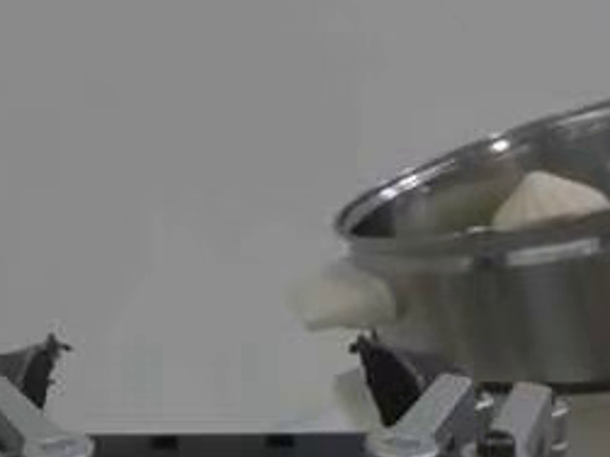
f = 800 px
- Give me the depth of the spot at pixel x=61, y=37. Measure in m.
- 0.655 m
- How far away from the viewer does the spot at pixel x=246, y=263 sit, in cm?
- 73.6 cm
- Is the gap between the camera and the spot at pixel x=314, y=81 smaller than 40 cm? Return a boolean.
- false
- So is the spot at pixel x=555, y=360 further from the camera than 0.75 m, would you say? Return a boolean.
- false
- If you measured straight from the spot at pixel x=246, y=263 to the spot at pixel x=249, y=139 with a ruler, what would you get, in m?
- 0.113 m
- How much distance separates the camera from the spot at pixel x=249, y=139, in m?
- 0.720 m
